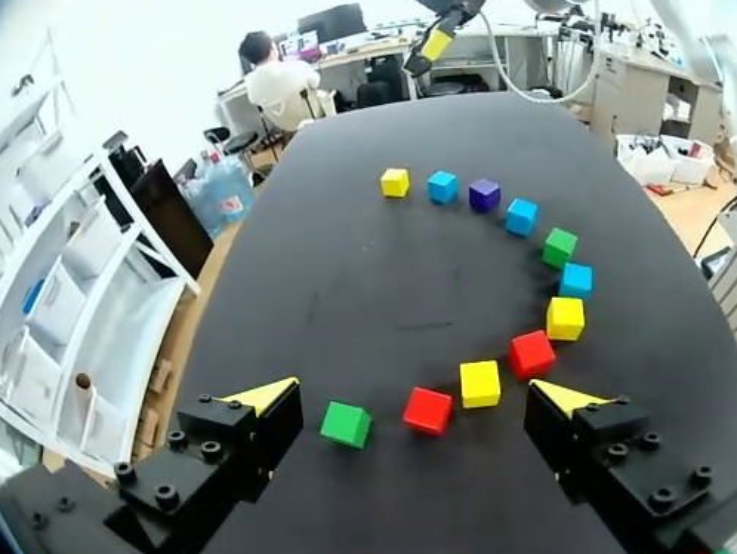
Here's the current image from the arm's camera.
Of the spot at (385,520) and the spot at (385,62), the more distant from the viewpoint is the spot at (385,62).
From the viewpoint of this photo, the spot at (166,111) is 1.81 m away.
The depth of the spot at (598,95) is 1.41 m.
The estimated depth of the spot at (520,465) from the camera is 0.19 m.
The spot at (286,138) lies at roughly 2.22 m from the camera.
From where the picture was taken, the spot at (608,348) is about 0.23 m away.
